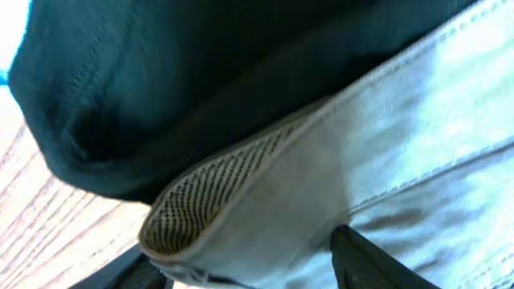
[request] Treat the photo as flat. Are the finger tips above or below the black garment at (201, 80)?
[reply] Below.
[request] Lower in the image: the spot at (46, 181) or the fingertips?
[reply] The fingertips.
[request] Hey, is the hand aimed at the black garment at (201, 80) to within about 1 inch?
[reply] No.
